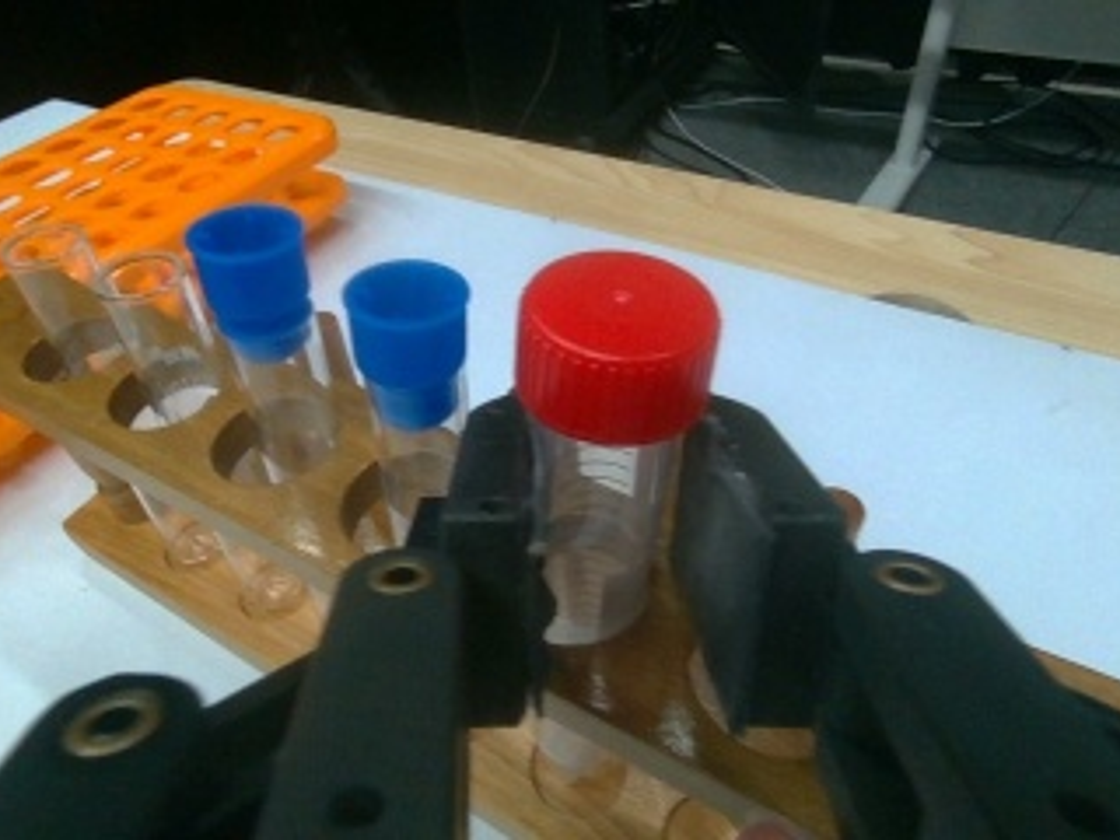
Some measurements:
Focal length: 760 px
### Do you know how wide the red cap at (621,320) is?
1.6 centimeters

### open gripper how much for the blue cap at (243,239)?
1.4 centimeters

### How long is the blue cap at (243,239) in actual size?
2.2 centimeters

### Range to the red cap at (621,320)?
6.5 centimeters

